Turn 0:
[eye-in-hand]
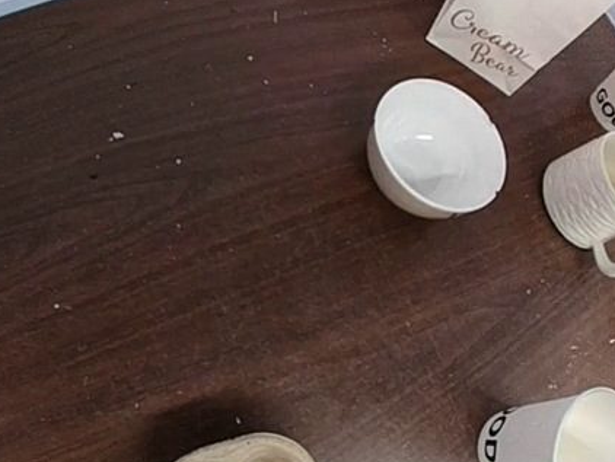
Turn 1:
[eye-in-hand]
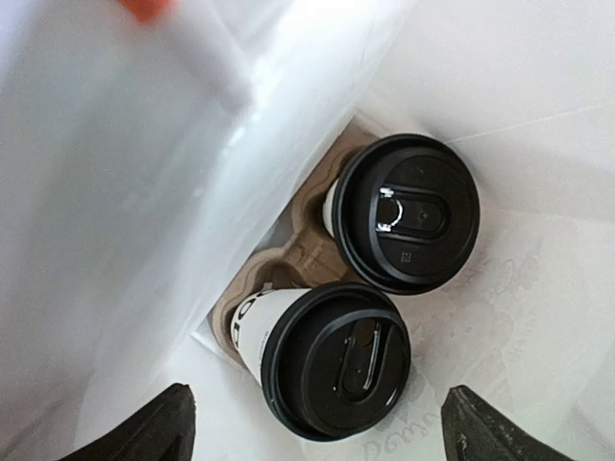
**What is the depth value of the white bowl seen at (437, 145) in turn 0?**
41.5 cm

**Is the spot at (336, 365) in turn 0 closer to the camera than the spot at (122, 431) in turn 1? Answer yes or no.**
No

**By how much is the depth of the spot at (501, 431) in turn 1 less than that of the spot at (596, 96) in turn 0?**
46.5 cm

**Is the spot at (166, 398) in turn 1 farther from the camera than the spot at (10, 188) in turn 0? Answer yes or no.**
No

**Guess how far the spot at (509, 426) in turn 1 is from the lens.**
6.2 cm

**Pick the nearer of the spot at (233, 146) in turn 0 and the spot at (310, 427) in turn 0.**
The spot at (310, 427) in turn 0

